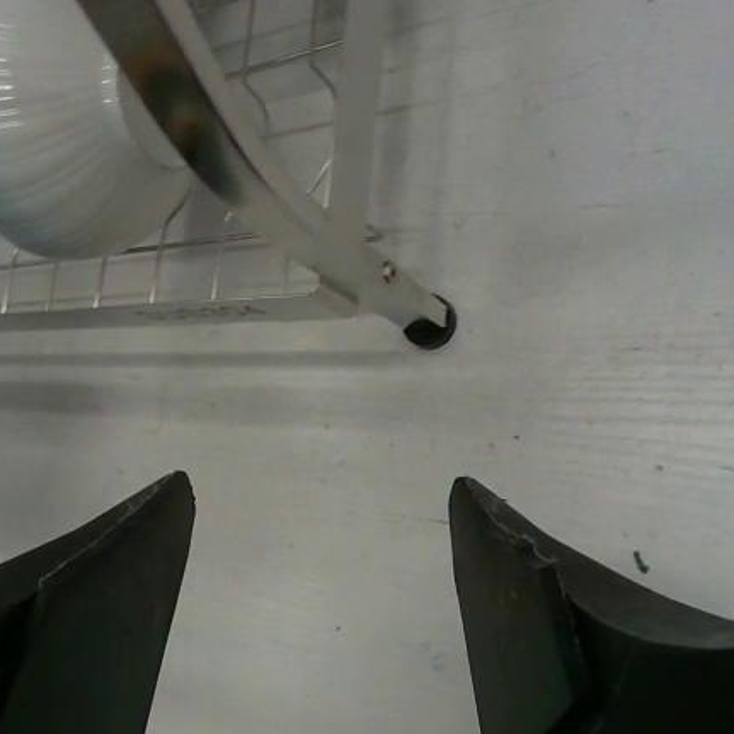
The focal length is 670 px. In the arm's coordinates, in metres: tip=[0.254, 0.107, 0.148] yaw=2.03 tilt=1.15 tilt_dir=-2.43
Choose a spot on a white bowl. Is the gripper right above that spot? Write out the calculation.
White bowl: at (50, 145)
Going straight down, the gripper lands at: (501, 520)
Offset right in the picture ≈ -0.125 m
Offset up in the picture ≈ 0.132 m
Picture right, in the arm's axes = (cos(yaw), sin(yaw)) = (cos(2.03), sin(2.03)) = (-0.443, 0.896)
Picture up, in the arm's axes = (-sin(yaw), cos(yaw)) = (-0.896, -0.443)
Move = offset right × picture right + offset up × picture up = -0.125 × (-0.443, 0.896) + 0.132 × (-0.896, -0.443) = (-0.063, -0.170) m
Goal = tip + move = (0.254, 0.107) + (-0.063, -0.170) = (0.191, -0.063) m
Distance to move = √((-0.063)² + (-0.170)²) = 0.181 m
Lined up (within 0.02 m)? 0.181 ≥ 0.02, so no
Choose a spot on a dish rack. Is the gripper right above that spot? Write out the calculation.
Dish rack: at (297, 203)
Going straight down, the gripper lands at: (501, 520)
Offset right in the picture ≈ -0.017 m
Offset up in the picture ≈ 0.081 m
Picture right, in the arm's axes = (cos(yaw), sin(yaw)) = (cos(2.03), sin(2.03)) = (-0.443, 0.896)
Picture up, in the arm's axes = (-sin(yaw), cos(yaw)) = (-0.896, -0.443)
Move = offset right × picture right + offset up × picture up = -0.017 × (-0.443, 0.896) + 0.081 × (-0.896, -0.443) = (-0.065, -0.051) m
Goal = tip + move = (0.254, 0.107) + (-0.065, -0.051) = (0.189, 0.056) m
Distance to move = √((-0.065)² + (-0.051)²) = 0.083 m
Lined up (within 0.02 m)? 0.083 ≥ 0.02, so no
